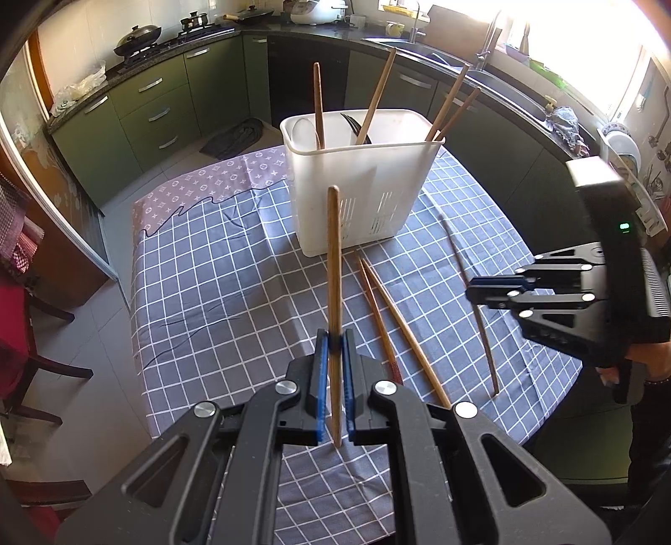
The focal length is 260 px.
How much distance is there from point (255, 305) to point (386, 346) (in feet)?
0.50

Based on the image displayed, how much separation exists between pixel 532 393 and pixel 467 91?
0.82 meters

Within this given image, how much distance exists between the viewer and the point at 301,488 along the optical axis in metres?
0.19

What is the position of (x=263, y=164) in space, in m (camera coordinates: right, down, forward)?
(-0.117, -0.178, 0.388)

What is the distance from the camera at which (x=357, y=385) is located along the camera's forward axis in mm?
83

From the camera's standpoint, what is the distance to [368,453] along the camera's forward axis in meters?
0.21

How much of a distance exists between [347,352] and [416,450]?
0.176 feet

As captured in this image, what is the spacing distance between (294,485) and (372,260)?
27.3 centimetres

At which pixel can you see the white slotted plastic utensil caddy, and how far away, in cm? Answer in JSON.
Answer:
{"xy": [364, 196], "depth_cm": 23.9}

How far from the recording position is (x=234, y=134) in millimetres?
1538

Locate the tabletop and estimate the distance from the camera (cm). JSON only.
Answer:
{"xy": [218, 268], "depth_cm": 29.7}

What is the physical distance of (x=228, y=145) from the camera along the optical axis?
148.7 centimetres

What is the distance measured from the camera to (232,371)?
242mm

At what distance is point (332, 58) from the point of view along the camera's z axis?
83.1 centimetres

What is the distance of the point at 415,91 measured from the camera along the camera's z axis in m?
0.72

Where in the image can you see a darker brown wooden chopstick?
(334, 260)

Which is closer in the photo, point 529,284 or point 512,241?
point 529,284

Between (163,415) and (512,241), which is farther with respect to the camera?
(512,241)

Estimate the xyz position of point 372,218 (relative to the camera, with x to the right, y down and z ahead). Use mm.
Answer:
(41, -59, 279)

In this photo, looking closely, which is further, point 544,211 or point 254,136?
point 254,136
